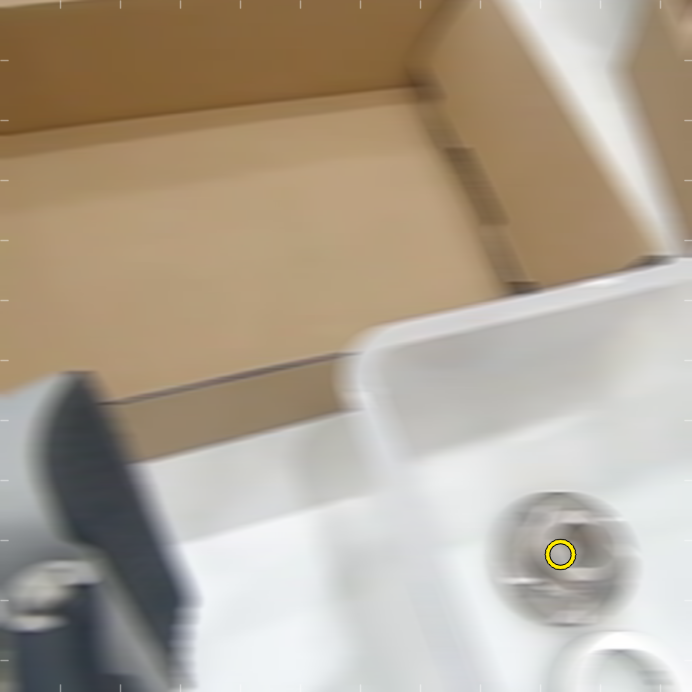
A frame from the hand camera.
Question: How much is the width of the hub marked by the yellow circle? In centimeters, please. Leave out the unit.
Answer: 5.7

